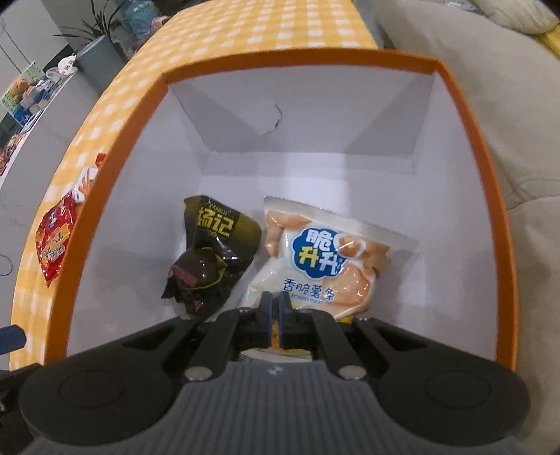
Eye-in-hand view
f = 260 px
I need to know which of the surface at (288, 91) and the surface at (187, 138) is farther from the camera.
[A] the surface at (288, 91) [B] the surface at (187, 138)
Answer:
B
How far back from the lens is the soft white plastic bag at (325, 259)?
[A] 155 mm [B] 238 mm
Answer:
A
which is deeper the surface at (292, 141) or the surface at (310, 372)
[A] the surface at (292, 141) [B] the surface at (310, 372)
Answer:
A
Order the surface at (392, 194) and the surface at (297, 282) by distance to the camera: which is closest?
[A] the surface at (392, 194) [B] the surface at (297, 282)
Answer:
B
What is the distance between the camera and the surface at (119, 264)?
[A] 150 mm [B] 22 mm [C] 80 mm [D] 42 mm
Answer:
A
